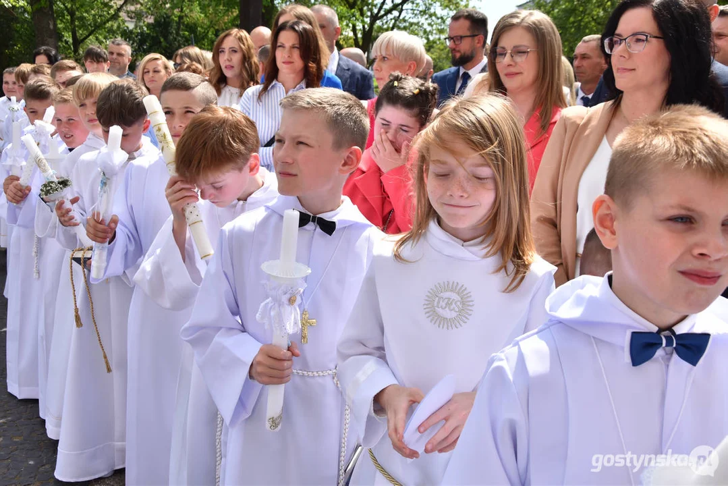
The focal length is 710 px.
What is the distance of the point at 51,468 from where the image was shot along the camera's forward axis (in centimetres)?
444

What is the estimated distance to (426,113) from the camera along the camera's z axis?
358cm

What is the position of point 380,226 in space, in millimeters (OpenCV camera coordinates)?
(85, -86, 3684)

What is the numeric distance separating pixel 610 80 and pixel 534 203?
0.65 meters

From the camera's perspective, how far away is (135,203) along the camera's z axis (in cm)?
404

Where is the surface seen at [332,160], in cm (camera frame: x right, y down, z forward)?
(-13, -34, 289)

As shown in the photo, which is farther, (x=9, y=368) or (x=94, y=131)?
(x=9, y=368)

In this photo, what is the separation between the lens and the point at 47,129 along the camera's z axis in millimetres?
4895

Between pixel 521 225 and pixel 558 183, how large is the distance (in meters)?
0.84

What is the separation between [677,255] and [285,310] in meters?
1.24

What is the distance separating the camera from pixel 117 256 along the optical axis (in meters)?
3.92

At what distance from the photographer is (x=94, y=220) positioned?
12.3 feet

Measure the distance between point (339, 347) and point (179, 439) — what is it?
1.48 m

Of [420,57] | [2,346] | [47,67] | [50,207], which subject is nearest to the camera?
[50,207]

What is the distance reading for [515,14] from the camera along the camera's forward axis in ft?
12.4

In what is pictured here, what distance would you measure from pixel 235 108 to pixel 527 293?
1.87m

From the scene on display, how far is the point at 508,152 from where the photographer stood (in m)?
2.28

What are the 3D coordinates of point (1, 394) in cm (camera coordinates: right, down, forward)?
(-297, 124, 579)

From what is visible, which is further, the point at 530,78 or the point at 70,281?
the point at 70,281

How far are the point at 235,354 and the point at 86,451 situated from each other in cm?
220

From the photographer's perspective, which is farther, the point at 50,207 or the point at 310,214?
the point at 50,207

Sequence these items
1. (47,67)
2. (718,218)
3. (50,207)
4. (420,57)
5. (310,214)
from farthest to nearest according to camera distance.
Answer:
(47,67)
(420,57)
(50,207)
(310,214)
(718,218)

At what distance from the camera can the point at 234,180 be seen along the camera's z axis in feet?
10.5
